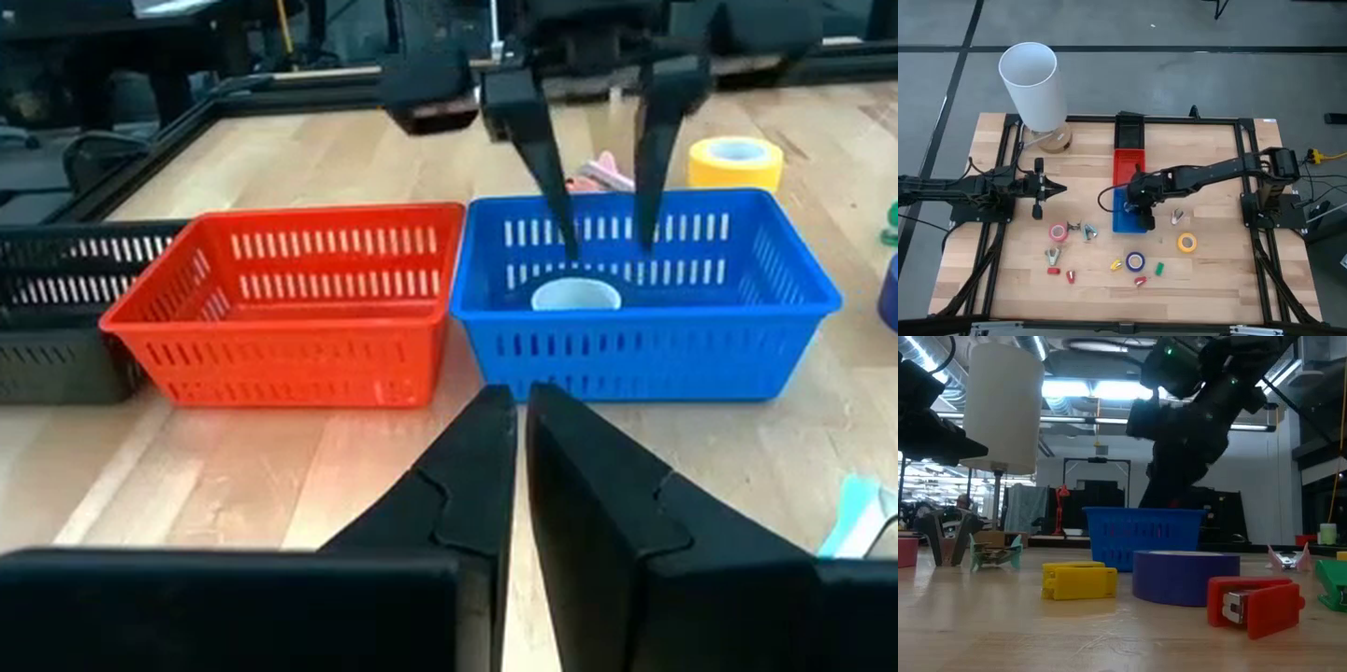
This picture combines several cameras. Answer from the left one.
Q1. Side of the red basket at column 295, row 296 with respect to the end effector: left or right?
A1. Left.

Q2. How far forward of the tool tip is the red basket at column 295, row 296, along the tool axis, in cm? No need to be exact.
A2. Around 28 centimetres.

